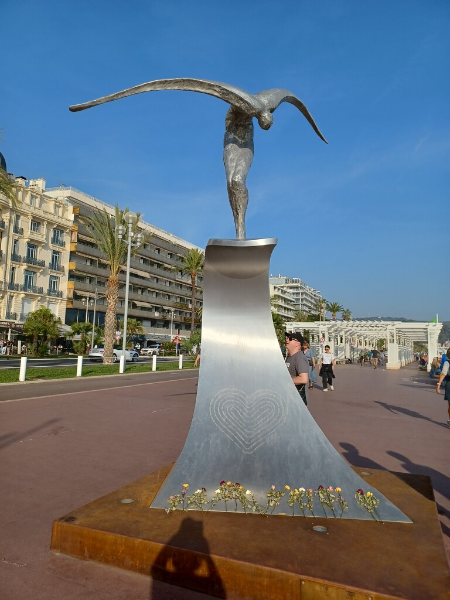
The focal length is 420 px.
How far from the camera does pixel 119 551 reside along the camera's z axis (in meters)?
2.84

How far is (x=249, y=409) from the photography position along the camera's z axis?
4020 millimetres

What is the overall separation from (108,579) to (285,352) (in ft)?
109

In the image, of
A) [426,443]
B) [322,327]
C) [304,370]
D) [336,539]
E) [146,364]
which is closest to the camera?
[336,539]

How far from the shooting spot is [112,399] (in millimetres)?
11461

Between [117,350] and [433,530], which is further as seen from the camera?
[117,350]

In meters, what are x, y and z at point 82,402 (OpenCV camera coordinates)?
(-3.65, 2.61, 10.73)

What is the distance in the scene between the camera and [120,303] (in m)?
54.8

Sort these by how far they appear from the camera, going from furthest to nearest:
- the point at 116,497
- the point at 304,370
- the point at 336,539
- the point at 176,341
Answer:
the point at 176,341
the point at 304,370
the point at 116,497
the point at 336,539

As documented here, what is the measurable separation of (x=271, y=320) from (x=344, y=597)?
8.46 ft

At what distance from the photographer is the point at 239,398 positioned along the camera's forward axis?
4.08 meters

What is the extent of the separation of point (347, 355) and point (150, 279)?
104 ft

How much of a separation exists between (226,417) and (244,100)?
127 inches

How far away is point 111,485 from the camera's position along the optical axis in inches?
176

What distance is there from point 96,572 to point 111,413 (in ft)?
22.3

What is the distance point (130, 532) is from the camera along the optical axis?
2.89m

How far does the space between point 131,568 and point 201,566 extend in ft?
1.73

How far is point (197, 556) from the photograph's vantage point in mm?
2625

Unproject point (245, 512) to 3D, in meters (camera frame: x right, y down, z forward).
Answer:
(0.17, 1.72, 3.39)

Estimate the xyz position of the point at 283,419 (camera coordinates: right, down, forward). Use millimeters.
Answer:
(544, 1118, 3918)

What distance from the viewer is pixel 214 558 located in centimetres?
260

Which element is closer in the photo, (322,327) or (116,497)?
(116,497)

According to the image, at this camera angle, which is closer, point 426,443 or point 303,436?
point 303,436
